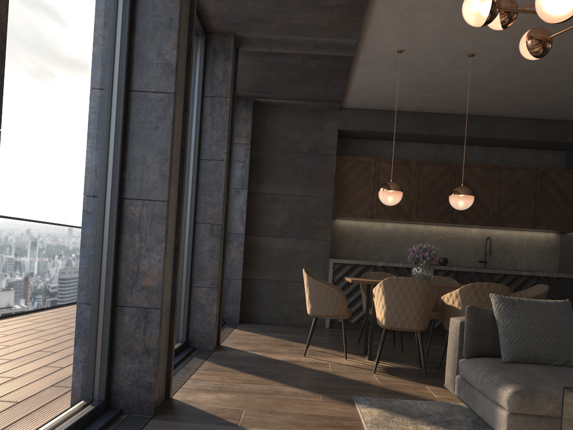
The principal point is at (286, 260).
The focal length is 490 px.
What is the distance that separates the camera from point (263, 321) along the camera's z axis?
22.6 feet

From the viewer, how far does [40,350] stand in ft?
6.75

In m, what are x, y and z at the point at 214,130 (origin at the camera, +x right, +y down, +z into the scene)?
(-0.68, -1.23, 4.66)

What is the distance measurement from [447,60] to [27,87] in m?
4.39

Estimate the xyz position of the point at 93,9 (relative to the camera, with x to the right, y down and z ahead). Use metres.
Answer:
(-0.92, -1.19, 2.35)

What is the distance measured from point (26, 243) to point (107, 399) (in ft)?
3.86

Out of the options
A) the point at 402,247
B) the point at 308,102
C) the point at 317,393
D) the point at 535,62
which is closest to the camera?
the point at 317,393

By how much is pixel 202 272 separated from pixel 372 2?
2.76 metres

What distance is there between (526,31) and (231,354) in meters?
3.91

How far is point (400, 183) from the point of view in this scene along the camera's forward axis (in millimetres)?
6983

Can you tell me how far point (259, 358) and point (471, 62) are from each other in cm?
368

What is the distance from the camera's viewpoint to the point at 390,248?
7334 millimetres

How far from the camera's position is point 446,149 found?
7306 mm

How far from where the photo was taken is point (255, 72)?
5618 mm

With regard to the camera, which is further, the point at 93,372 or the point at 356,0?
the point at 356,0

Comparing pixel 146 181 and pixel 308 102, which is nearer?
pixel 146 181

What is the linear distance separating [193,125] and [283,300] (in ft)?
10.1

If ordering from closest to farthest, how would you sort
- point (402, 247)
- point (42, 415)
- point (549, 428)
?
point (42, 415), point (549, 428), point (402, 247)

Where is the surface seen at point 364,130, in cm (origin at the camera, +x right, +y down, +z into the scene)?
(108, -180, 685)

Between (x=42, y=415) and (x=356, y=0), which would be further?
(x=356, y=0)

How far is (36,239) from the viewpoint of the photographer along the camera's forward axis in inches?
77.8

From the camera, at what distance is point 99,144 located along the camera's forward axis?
2516mm

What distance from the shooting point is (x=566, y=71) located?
5.16m
